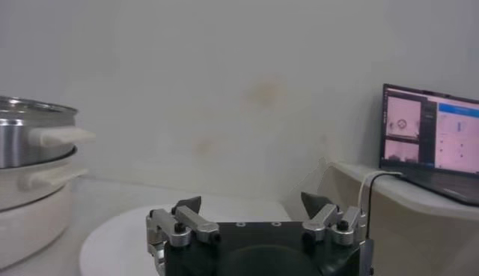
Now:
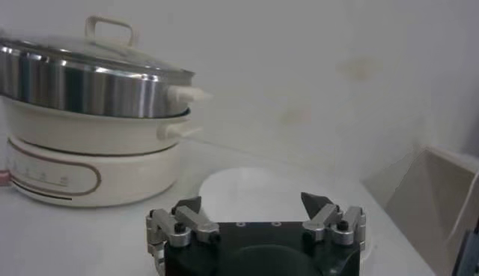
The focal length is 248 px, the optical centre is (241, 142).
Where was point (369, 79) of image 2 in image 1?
[273, 105]
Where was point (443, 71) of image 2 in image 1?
[332, 96]
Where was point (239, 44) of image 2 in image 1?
[146, 78]
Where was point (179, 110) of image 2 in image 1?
[55, 154]
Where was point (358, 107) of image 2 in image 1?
[267, 132]
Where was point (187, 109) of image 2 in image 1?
[73, 149]
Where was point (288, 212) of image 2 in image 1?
hidden
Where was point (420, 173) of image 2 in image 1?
[329, 187]
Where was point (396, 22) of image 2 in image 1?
[288, 55]
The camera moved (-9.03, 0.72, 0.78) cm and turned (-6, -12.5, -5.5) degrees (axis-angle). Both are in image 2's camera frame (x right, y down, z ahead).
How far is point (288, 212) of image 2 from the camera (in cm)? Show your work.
Match in image 1: hidden, so can't triangulate
Depth ≈ 47.5 cm
